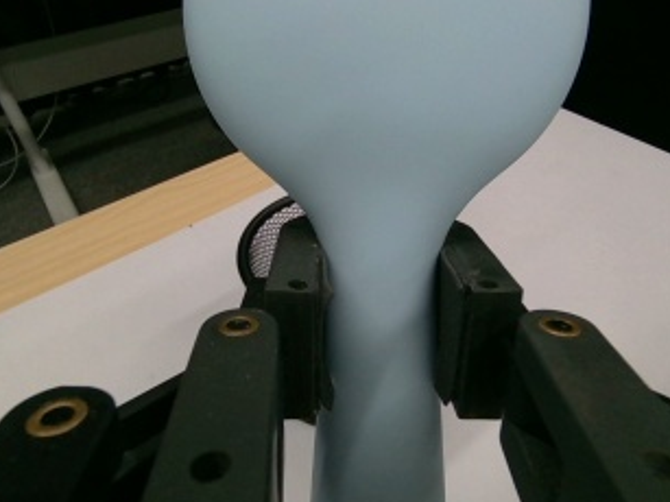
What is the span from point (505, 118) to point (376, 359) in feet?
0.167

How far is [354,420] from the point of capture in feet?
0.309

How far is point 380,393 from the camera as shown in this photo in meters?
0.093

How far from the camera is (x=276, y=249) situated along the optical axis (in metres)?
0.095

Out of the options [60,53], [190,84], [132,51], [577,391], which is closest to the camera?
[577,391]

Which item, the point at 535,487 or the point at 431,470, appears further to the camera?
the point at 431,470

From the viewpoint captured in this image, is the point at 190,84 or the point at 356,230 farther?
the point at 190,84

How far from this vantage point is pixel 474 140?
85 millimetres

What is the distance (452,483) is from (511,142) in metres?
0.203

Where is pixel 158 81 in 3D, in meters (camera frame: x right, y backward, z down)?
(-0.747, -2.017, -0.716)

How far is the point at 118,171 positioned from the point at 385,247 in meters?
1.650

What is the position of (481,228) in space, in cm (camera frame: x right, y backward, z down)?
(11.5, -37.1, -1.8)

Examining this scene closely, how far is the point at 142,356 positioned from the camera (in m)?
0.292

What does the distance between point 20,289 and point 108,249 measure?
6.7cm

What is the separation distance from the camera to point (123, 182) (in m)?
1.511

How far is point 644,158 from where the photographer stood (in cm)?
43.9

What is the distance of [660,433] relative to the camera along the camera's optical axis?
53 mm

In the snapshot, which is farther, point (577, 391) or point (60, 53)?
point (60, 53)

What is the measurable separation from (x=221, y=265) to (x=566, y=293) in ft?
0.800

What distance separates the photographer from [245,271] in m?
0.207

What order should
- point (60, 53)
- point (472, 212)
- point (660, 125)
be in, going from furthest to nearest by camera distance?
point (60, 53) → point (660, 125) → point (472, 212)

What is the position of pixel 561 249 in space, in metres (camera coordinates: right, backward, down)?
(0.171, -0.352, -0.001)

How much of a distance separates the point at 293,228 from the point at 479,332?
0.152 ft
